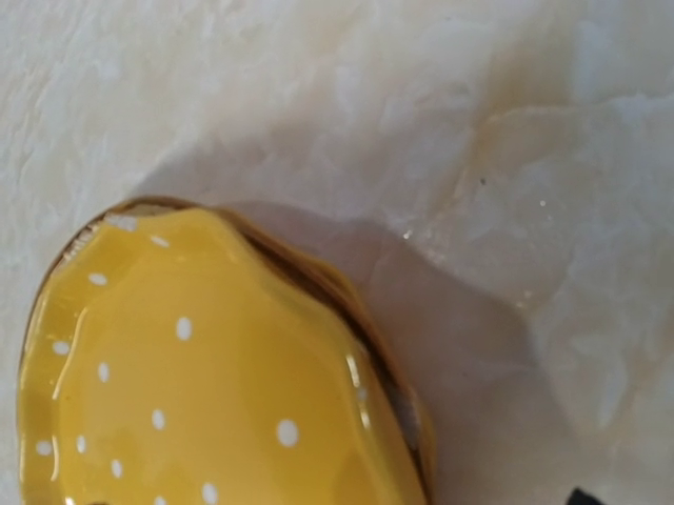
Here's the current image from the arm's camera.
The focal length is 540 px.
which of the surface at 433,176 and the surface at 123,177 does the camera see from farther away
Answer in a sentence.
I think the surface at 123,177.
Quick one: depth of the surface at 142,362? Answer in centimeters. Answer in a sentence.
It's about 17.7 centimetres away.
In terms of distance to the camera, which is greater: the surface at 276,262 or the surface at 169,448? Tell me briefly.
Farther: the surface at 169,448
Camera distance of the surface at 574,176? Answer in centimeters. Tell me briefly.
Around 14.4 centimetres.
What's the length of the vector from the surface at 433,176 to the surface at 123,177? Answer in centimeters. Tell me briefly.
Roughly 15.4 centimetres.
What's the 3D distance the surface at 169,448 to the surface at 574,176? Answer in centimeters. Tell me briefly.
Somewhere around 15.1 centimetres.
